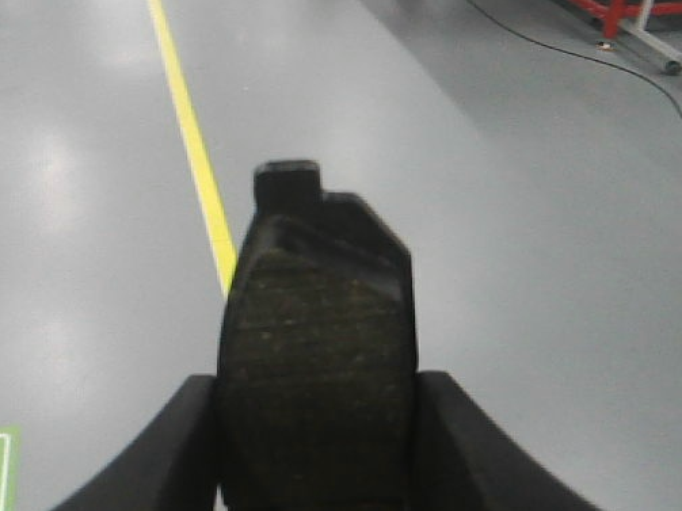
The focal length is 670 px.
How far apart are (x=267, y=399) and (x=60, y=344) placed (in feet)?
4.882

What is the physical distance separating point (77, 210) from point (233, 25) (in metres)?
1.518

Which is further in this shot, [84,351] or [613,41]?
[613,41]

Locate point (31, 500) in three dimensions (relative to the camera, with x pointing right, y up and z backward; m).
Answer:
(-0.544, -0.432, -1.173)

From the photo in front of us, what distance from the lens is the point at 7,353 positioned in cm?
143.5

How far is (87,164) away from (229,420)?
2093 millimetres

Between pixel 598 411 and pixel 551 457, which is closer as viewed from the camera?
pixel 551 457

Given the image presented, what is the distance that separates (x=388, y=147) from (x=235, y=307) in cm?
216.7

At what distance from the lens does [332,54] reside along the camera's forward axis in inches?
111.14

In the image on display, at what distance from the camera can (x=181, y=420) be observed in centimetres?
10.4

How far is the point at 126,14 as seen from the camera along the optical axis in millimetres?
3049

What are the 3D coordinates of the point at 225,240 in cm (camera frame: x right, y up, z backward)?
(-31.0, 4.0, -178.5)

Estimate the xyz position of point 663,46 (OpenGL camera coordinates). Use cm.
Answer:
(136.9, 88.9, -291.0)

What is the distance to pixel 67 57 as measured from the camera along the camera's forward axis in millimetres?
2645

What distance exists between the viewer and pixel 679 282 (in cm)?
177.6

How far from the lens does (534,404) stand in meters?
1.423

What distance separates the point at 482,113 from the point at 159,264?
1369 millimetres

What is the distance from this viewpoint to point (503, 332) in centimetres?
158.1

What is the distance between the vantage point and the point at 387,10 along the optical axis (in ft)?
10.807

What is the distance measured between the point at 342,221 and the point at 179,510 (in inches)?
2.06

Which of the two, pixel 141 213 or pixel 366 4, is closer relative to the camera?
pixel 141 213

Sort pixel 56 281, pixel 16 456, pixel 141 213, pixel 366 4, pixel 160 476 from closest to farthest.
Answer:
pixel 160 476 < pixel 16 456 < pixel 56 281 < pixel 141 213 < pixel 366 4

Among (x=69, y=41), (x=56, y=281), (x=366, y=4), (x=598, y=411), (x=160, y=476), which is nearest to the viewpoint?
(x=160, y=476)
